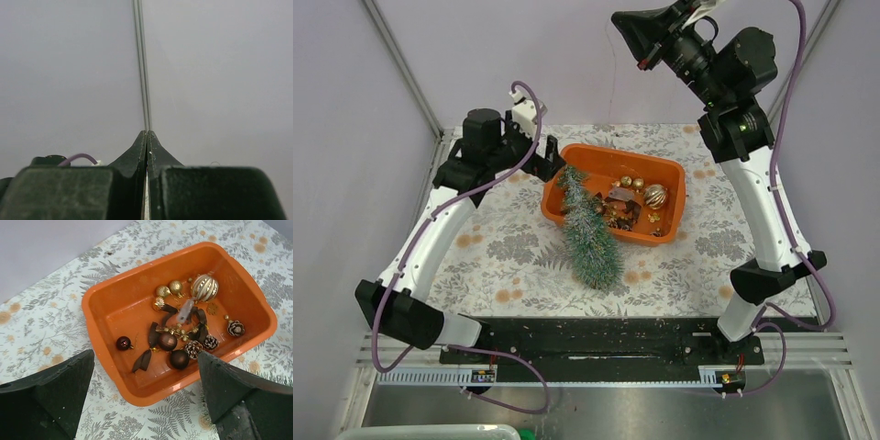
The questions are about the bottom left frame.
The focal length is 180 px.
distance camera the orange rectangular plastic tray at 118,281
Use a full sentence. From where the picture was taken, the orange rectangular plastic tray at 118,281 is about 41.1 cm away.
Camera distance of the large ribbed gold bauble at 204,287? Use a full sentence. The distance from the camera to the large ribbed gold bauble at 204,287 comes out to 45.4 cm.
The spot at pixel 75,297 is how far from the camera? Tell me briefly. The depth of the spot at pixel 75,297 is 51.0 cm.
how far away is the spot at pixel 97,427 from the camera in this shot
Use a full sentence. The image puts the spot at pixel 97,427 at a depth of 40.6 cm.
What is the true 3D distance from the large ribbed gold bauble at 204,287 to the spot at pixel 97,427? Use a full sentence. The vector from the large ribbed gold bauble at 204,287 to the spot at pixel 97,427 has a length of 42.5 cm.
does the spot at pixel 54,358 sit further than 30 cm away from the lens yep
